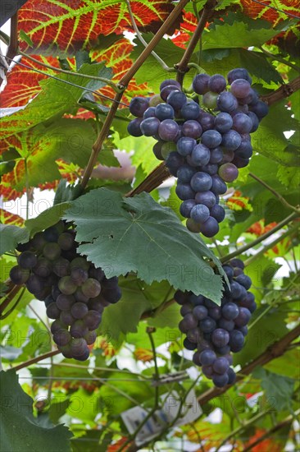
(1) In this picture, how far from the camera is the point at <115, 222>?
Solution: The camera is 96.6 cm from the point at <115, 222>.
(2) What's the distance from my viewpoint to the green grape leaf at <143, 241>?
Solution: Roughly 95.2 cm from the viewpoint.
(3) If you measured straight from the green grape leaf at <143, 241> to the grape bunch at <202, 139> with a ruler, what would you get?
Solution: Around 11.4 cm.
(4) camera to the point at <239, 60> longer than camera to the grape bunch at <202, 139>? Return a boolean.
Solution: true
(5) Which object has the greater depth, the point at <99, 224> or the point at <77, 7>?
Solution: Probably the point at <77, 7>.
